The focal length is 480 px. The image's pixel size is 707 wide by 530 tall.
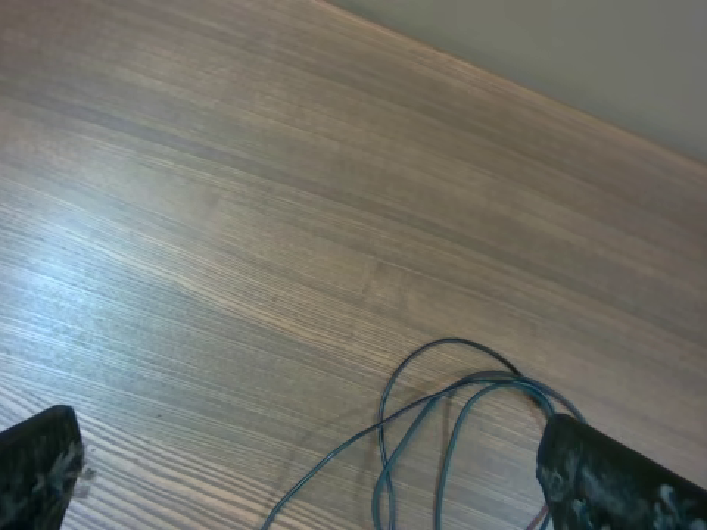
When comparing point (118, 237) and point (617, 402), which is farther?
point (617, 402)

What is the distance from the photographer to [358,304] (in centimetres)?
45.0

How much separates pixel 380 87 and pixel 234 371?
34.8 centimetres

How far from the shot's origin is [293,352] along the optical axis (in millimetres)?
421

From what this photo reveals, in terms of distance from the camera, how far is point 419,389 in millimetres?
438

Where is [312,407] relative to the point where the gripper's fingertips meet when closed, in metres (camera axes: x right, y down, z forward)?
(-0.027, 0.089, 0.315)

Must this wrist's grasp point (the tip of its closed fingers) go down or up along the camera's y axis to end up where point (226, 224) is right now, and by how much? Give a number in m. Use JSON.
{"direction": "up", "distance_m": 0.072}

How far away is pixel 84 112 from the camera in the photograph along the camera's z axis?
1.465 feet

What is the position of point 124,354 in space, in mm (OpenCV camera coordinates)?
(-192, 75, 386)

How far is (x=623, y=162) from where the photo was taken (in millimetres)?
588

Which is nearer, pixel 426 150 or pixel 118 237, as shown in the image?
pixel 118 237

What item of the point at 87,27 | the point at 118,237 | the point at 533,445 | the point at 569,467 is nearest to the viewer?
the point at 569,467

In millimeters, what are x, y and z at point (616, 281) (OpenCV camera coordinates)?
(279, 18, 529)

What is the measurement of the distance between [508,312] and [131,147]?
403 mm

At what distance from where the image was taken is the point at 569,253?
1.727 feet

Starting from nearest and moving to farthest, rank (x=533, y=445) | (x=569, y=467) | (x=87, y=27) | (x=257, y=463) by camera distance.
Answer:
(x=569, y=467) < (x=257, y=463) < (x=533, y=445) < (x=87, y=27)

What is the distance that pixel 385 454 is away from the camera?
412 millimetres

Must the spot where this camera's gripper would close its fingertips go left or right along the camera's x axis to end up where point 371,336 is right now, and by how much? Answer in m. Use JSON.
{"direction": "right", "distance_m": 0.025}

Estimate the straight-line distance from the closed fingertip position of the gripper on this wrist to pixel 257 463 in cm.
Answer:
32.5

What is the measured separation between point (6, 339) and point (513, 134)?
1.795 ft

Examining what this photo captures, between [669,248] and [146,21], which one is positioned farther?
[669,248]

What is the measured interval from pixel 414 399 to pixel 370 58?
1.243ft

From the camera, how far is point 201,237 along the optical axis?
1.424 feet

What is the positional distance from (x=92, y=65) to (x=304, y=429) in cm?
41.5

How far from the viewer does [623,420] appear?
0.477 metres

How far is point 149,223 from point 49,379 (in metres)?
0.156

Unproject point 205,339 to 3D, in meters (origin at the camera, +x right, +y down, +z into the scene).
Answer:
(-0.129, 0.065, 0.406)
